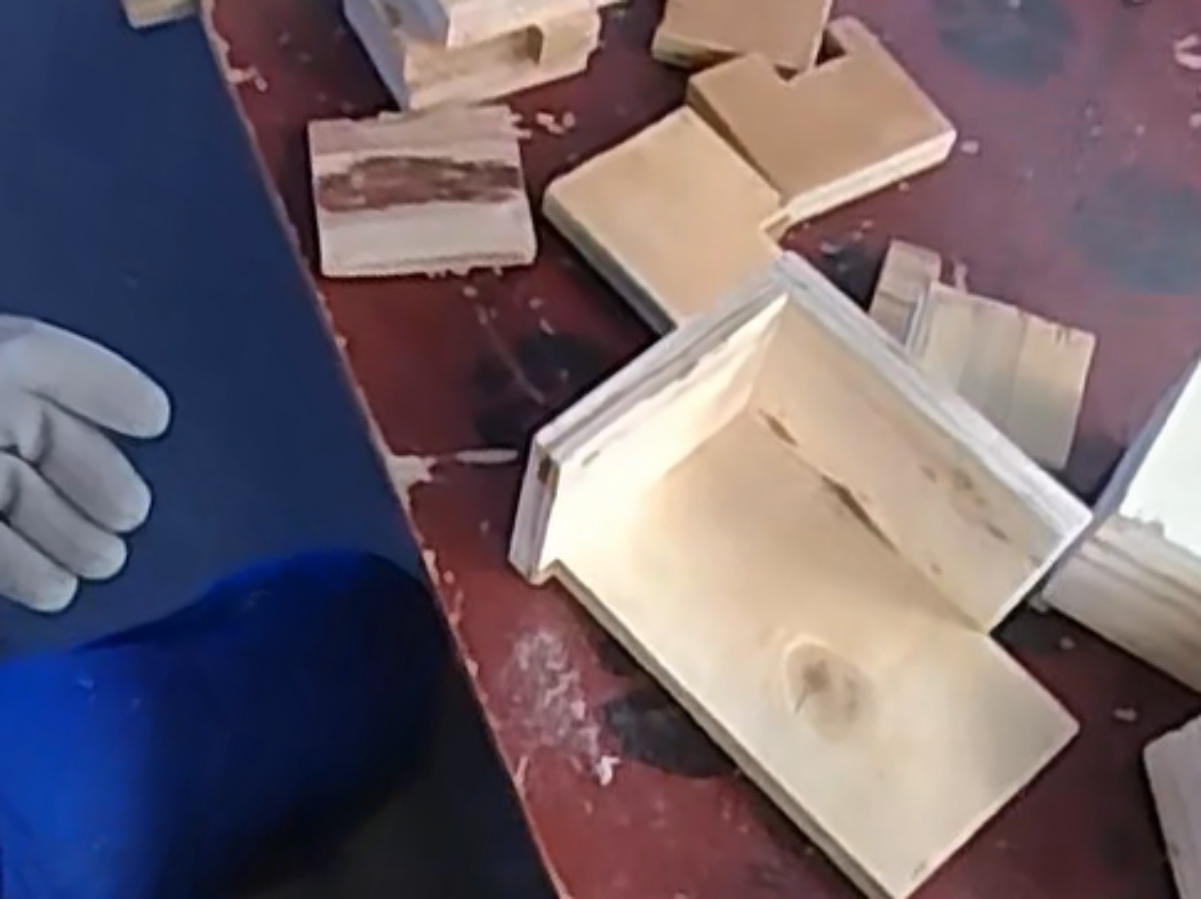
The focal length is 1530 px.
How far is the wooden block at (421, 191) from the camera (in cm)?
66.3
